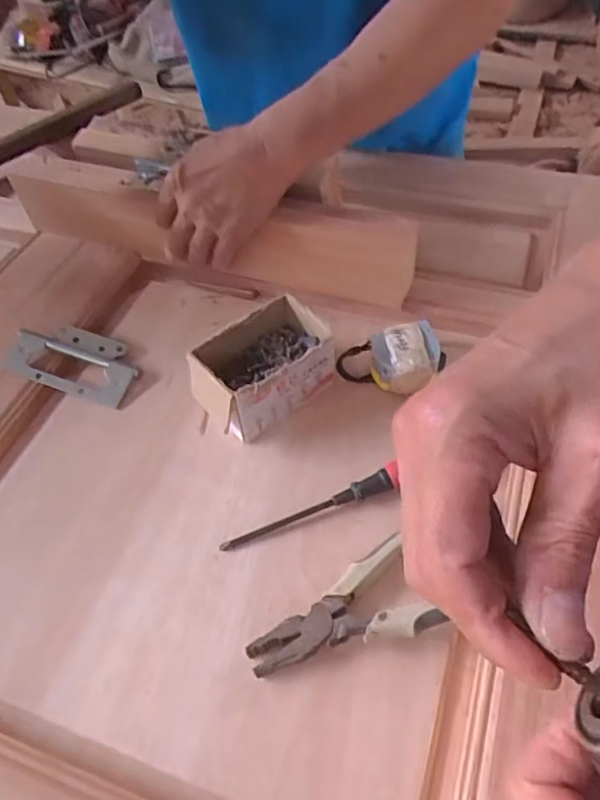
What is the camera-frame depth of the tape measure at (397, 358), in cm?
54.8
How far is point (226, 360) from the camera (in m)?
0.497
